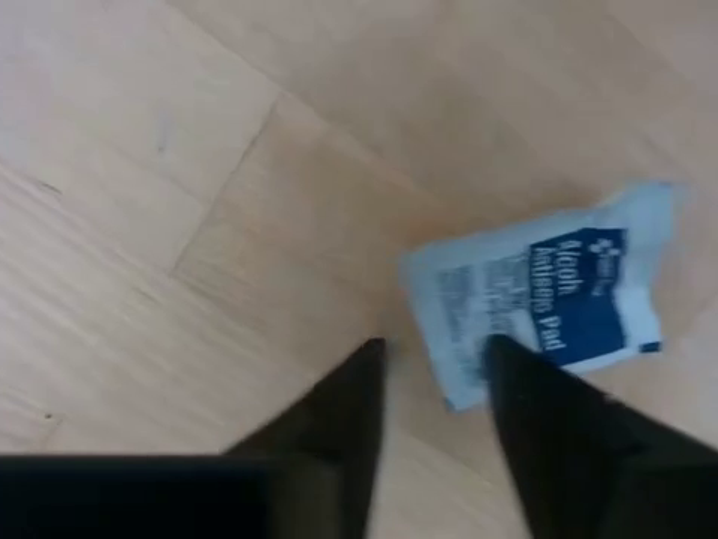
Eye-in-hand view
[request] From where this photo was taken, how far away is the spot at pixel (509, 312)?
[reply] 3.6 in
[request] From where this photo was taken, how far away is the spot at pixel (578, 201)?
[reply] 3.5 in
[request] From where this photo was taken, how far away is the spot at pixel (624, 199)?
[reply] 3.4 in
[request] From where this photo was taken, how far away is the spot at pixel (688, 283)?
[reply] 3.6 in
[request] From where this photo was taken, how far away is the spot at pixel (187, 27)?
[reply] 3.3 in
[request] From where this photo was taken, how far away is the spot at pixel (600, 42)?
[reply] 3.2 in
